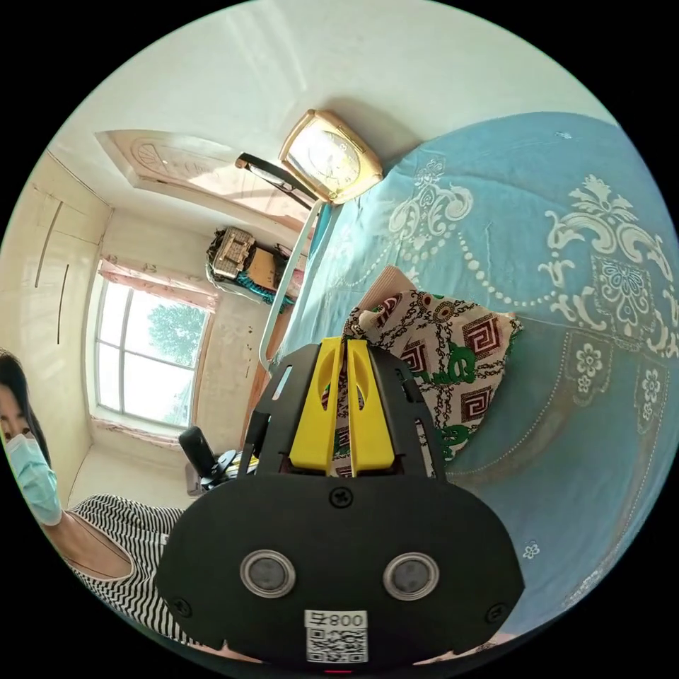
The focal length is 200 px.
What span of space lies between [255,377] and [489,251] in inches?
126.21

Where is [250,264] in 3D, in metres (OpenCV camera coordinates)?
(-0.961, -0.851, 1.912)

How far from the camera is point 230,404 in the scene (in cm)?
283.2

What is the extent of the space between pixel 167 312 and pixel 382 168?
3.124 meters

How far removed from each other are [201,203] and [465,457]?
87.40 inches

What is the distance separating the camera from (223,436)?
2845 mm

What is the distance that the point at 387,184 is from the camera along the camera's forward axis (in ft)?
1.649

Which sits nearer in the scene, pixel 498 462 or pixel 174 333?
pixel 498 462

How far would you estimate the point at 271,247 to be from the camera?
2013 millimetres

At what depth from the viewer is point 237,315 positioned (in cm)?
258.2

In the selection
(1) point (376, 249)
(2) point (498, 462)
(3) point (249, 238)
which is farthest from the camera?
(3) point (249, 238)

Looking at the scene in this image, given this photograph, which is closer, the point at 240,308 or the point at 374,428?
the point at 374,428

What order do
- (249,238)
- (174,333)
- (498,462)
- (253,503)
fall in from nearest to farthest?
(253,503)
(498,462)
(249,238)
(174,333)

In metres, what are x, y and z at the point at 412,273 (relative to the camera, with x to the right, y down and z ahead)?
(0.145, -0.139, 0.361)

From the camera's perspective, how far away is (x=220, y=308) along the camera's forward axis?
2426 millimetres

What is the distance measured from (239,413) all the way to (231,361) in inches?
36.01

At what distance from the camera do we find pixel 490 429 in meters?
0.186

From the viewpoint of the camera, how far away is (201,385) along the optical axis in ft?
8.448

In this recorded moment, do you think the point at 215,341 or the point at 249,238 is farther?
the point at 215,341

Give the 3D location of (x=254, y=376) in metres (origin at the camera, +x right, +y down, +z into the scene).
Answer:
(-1.334, 0.514, 2.950)

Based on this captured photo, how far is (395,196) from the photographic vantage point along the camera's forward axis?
45.6 cm

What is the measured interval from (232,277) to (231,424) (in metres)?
2.412

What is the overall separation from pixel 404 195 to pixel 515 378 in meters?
0.506
